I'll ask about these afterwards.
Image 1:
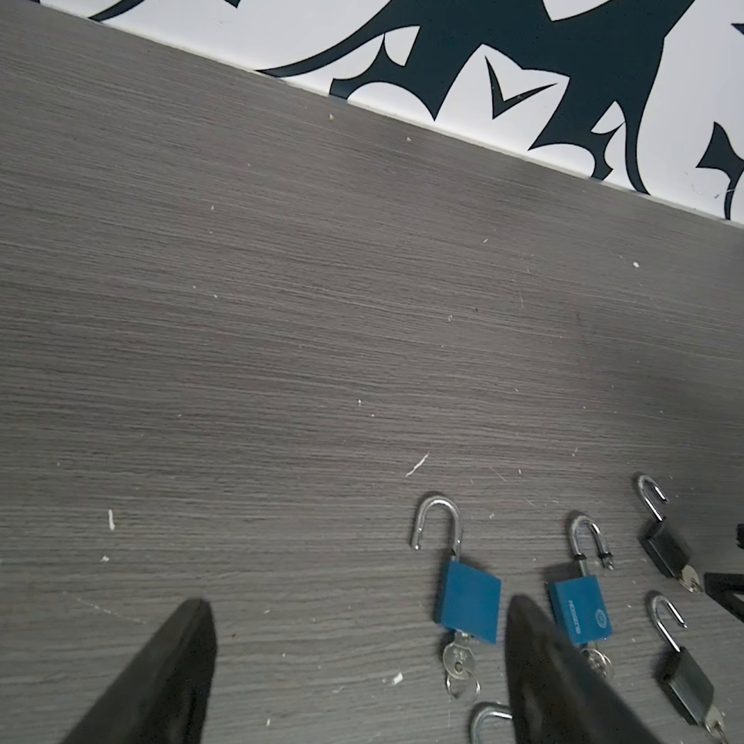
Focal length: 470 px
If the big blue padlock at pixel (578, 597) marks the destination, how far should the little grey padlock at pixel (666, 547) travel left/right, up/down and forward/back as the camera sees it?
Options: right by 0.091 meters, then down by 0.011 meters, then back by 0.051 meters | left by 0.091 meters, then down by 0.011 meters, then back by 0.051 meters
left by 0.091 meters, then down by 0.011 meters, then back by 0.051 meters
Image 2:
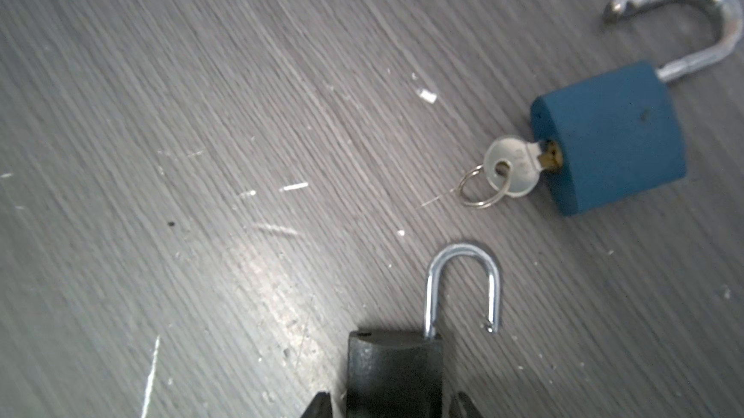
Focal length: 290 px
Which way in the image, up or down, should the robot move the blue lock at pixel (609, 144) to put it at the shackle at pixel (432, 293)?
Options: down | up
down
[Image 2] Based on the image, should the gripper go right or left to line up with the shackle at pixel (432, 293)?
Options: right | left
right
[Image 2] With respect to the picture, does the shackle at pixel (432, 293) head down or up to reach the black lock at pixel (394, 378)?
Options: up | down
down
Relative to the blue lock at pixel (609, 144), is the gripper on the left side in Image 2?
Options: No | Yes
Yes
